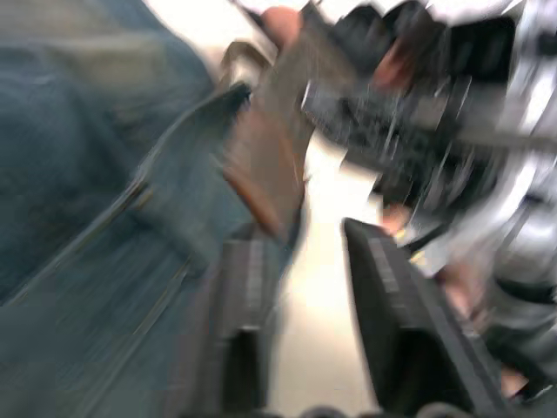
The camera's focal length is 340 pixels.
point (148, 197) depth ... 17.4 cm
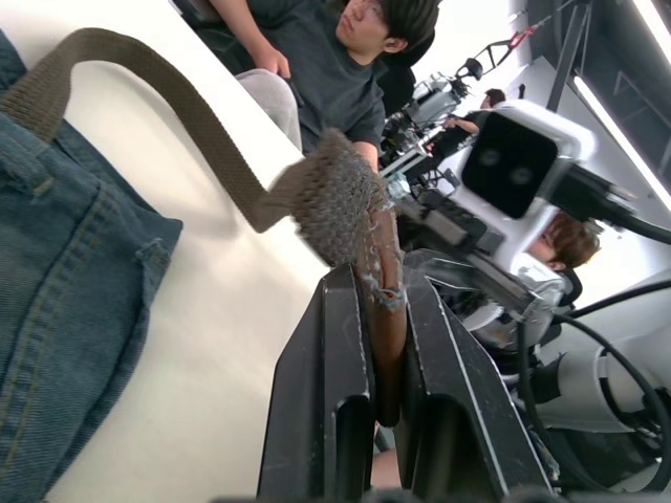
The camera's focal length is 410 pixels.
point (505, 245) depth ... 19.1 cm
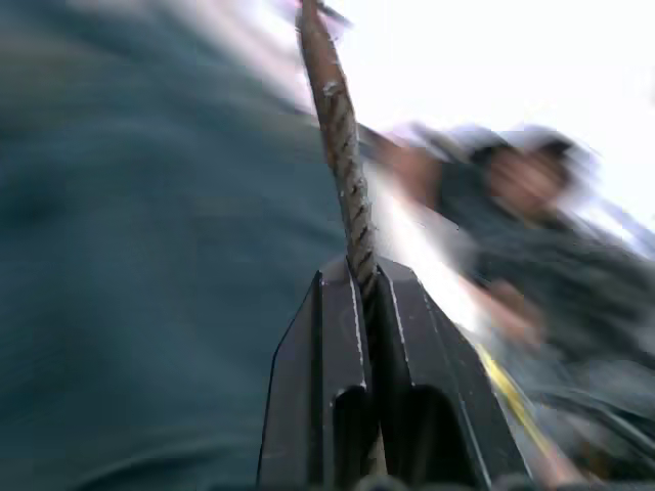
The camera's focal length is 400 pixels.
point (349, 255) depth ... 8.1 cm
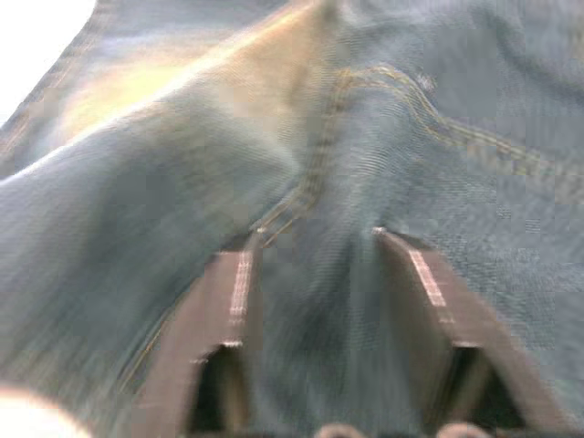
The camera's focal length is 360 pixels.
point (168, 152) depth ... 9.6 cm
